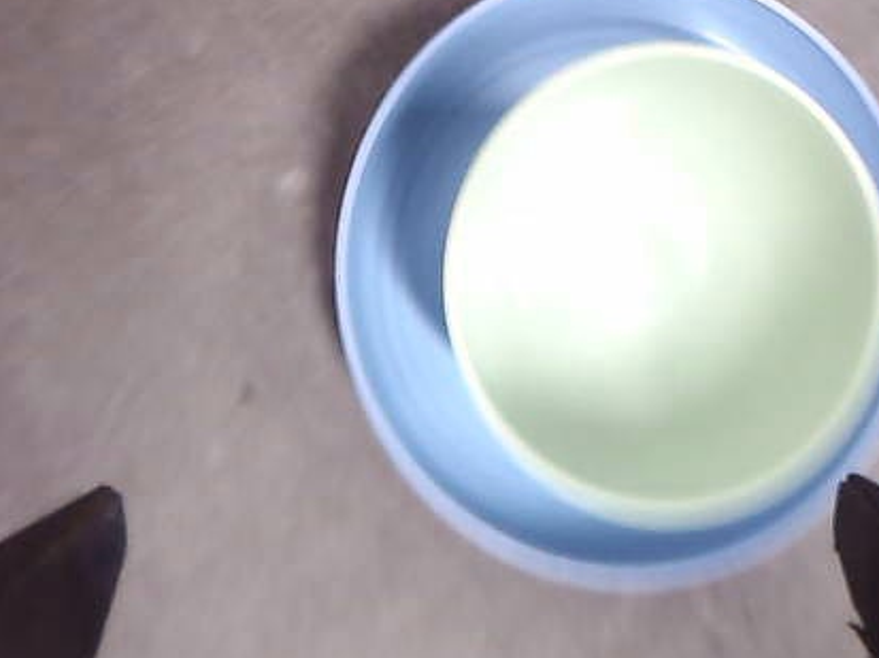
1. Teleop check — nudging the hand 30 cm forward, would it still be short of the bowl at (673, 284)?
no
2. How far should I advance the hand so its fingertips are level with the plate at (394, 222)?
18.6 cm
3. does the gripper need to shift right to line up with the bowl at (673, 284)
yes
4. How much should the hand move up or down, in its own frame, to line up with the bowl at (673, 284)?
4.9 cm down
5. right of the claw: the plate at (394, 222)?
no
